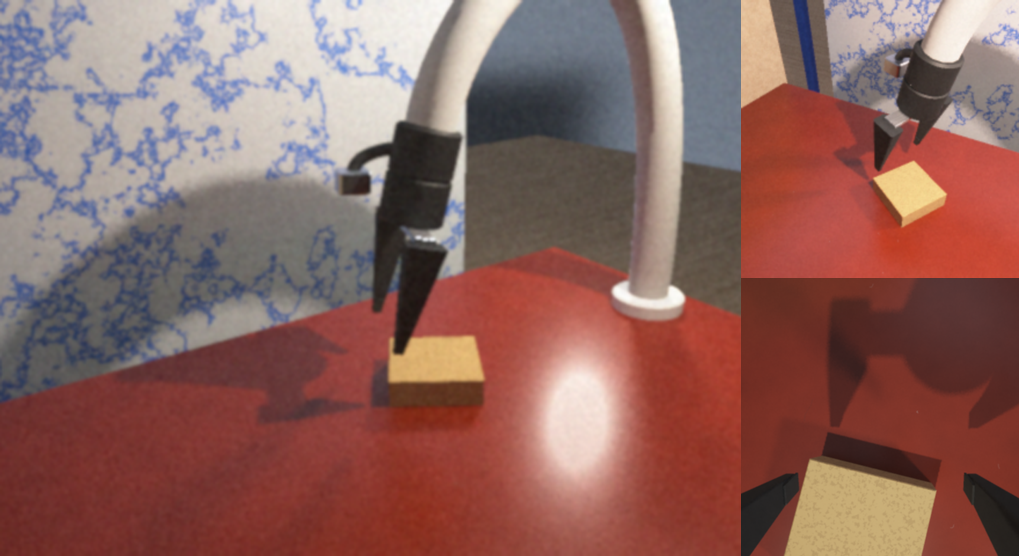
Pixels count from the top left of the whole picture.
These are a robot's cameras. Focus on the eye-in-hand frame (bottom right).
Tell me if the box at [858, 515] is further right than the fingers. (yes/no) no
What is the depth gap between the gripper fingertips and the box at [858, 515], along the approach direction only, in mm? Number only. 22
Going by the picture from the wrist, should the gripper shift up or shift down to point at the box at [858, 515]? down
